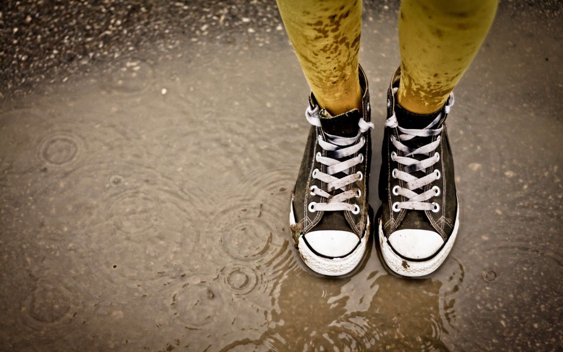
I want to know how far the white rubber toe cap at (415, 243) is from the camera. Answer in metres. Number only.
0.478
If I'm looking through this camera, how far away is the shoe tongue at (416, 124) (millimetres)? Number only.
465
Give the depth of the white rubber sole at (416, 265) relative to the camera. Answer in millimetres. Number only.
480
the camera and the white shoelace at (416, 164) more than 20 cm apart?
Yes.
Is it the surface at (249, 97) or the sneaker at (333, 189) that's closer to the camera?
sneaker at (333, 189)
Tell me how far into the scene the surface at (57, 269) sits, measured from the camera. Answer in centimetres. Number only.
54.0
